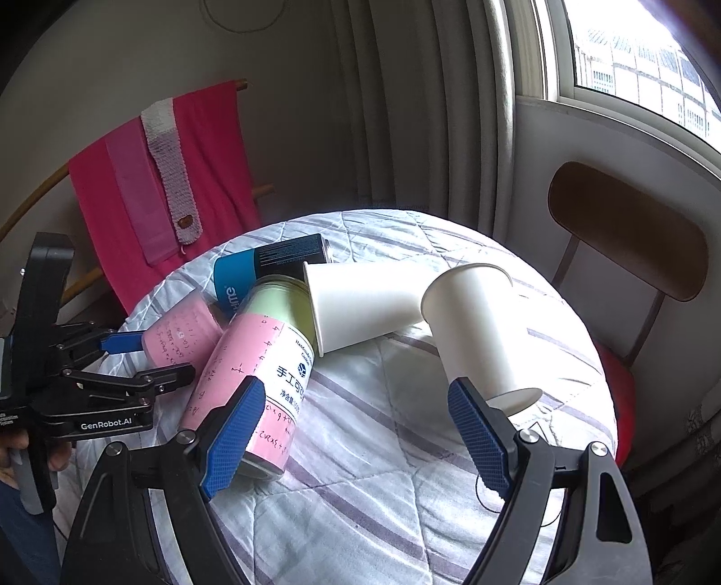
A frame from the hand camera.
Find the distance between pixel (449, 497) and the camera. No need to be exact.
12 centimetres.
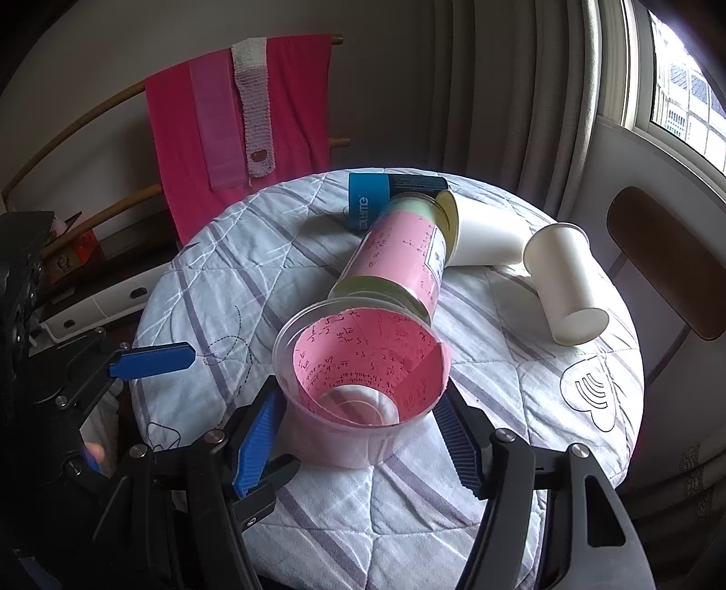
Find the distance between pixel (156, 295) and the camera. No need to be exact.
24 centimetres.
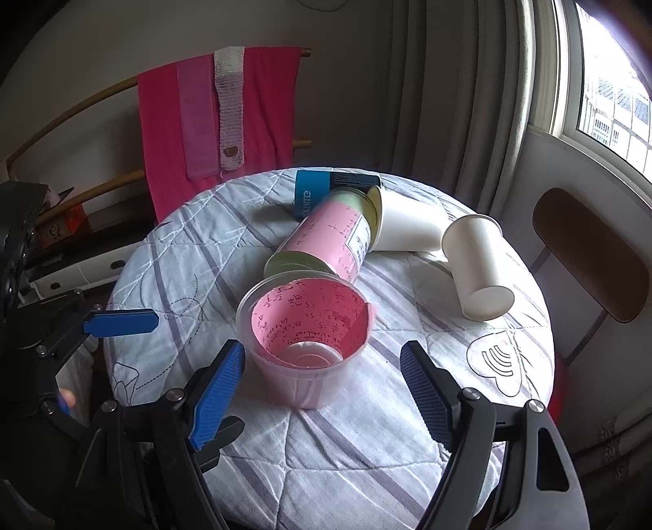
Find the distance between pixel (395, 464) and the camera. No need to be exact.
12 centimetres.
